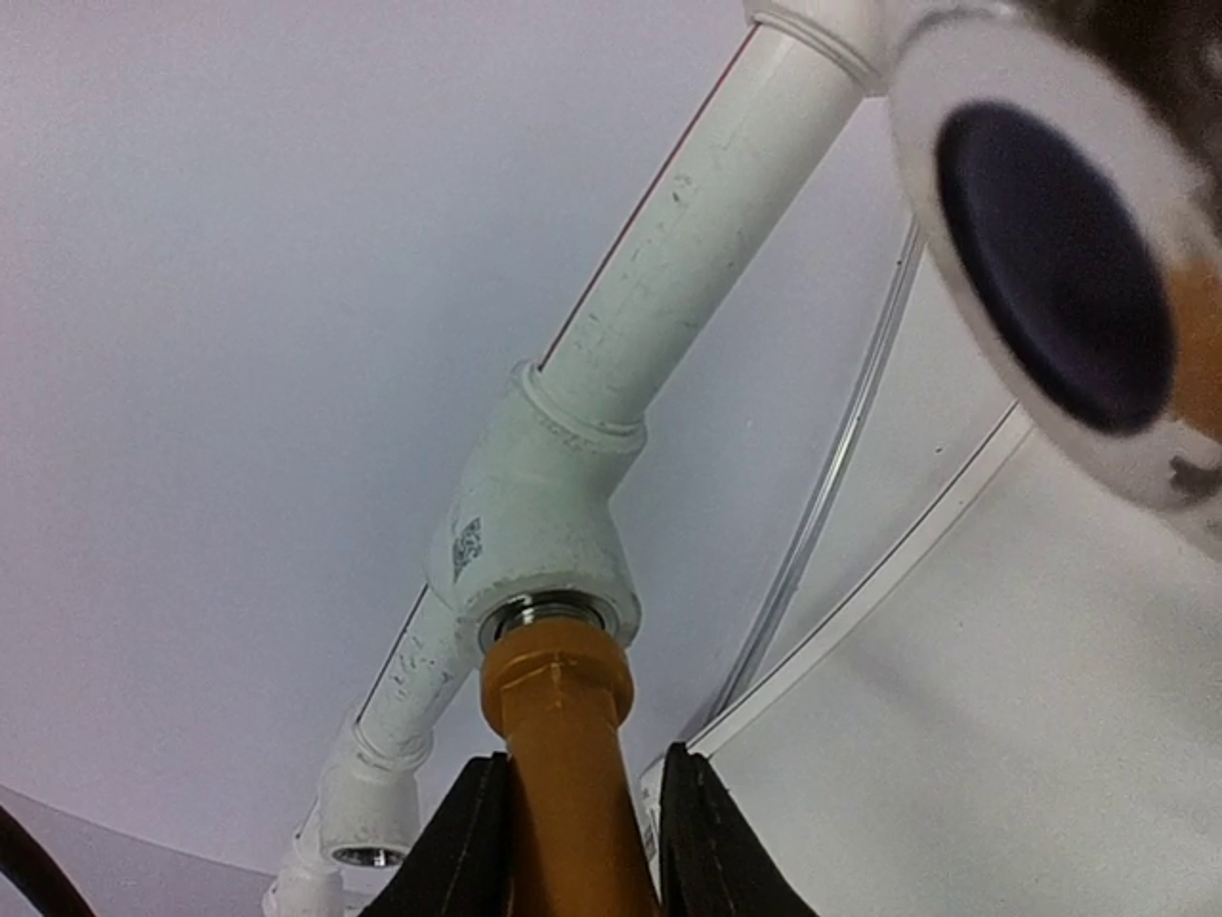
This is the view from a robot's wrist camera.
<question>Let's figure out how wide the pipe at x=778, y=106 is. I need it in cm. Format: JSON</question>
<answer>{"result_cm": 2.3}</answer>
